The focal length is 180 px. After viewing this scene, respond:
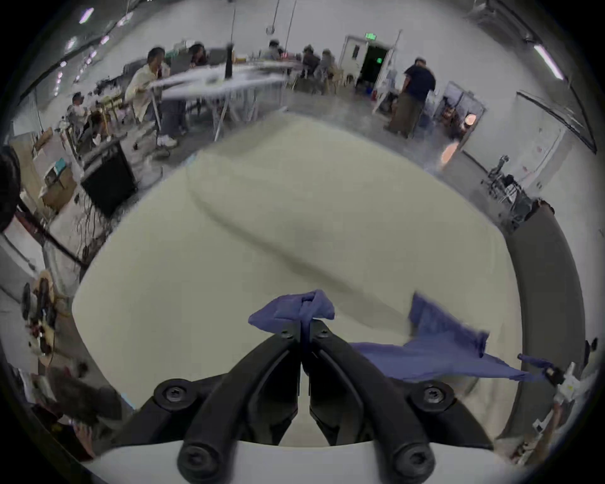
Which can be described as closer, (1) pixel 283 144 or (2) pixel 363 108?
(1) pixel 283 144

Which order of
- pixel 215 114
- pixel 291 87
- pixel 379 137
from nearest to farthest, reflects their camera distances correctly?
pixel 215 114, pixel 379 137, pixel 291 87

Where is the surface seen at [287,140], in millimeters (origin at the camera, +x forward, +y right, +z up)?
(739, -71, 473)

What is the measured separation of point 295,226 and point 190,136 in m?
1.931

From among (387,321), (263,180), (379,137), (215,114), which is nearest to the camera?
(387,321)

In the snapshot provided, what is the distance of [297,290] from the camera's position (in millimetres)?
389

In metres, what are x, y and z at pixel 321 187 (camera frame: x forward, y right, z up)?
(0.585, 0.063, 0.184)

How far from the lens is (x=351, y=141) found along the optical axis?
0.869 m

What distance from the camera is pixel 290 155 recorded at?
2.188 feet

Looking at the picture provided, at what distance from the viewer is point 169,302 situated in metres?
0.316

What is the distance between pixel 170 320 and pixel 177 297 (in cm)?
5.4

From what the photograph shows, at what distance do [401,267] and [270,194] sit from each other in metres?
0.451

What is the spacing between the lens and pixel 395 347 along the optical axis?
13.70 inches

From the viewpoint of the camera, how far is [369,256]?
0.474m

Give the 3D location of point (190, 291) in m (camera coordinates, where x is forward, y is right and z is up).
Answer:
(0.340, -0.250, -0.110)

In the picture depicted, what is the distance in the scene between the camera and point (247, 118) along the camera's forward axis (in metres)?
0.820

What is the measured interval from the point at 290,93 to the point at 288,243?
159.65 inches

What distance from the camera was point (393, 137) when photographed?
8.238 ft

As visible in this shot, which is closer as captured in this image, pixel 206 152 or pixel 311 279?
pixel 311 279

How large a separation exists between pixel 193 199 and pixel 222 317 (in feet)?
1.174

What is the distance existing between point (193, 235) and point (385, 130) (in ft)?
11.303

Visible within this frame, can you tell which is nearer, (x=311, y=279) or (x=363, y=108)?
(x=311, y=279)

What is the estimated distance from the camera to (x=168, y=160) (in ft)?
4.136
